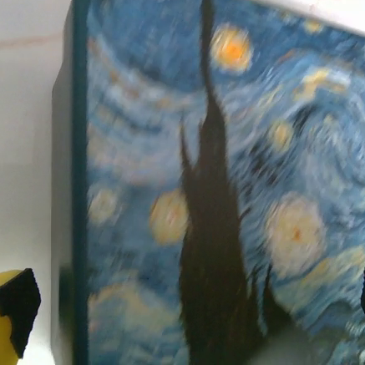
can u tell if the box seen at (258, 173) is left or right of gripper right
